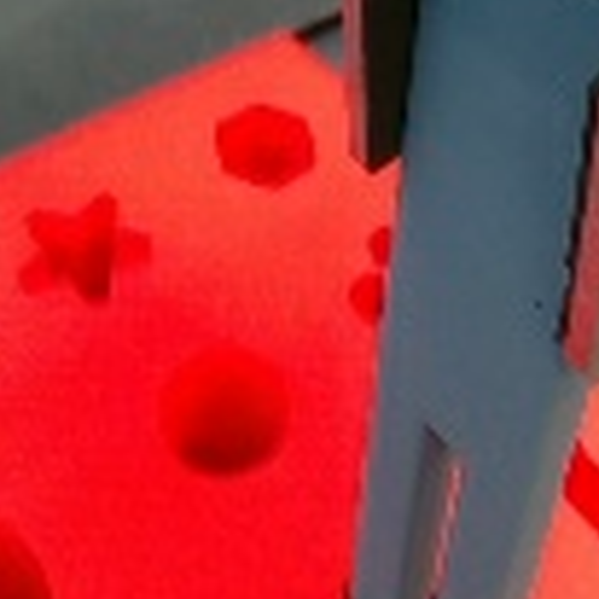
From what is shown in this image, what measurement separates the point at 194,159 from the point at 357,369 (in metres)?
0.09

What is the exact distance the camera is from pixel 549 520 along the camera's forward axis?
0.16 metres

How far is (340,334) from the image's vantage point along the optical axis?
26.9 cm

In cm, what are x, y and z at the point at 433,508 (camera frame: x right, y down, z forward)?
(2.8, 3.3, 18.9)

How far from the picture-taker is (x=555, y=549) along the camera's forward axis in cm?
22.7

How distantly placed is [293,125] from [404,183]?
0.18 m

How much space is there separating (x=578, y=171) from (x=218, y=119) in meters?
0.21

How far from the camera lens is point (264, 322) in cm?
27.1

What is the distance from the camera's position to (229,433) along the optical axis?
0.28 meters

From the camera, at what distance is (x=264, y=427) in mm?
272

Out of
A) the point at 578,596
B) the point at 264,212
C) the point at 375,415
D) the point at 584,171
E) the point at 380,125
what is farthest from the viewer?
the point at 264,212

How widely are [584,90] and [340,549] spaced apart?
129 mm

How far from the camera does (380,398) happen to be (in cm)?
17.8

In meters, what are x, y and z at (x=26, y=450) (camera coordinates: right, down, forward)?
(-0.068, 0.029, 0.240)

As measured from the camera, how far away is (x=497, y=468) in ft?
0.51

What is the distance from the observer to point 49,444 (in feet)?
0.79

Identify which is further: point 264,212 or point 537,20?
point 264,212

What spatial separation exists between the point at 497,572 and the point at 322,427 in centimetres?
9.0

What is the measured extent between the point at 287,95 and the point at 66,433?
136 millimetres

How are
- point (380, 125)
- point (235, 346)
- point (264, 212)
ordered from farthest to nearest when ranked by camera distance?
point (264, 212)
point (235, 346)
point (380, 125)

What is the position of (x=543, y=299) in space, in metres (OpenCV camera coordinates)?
(0.037, 0.000, 0.136)

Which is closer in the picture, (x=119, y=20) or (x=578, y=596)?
(x=578, y=596)

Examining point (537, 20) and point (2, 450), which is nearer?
point (537, 20)
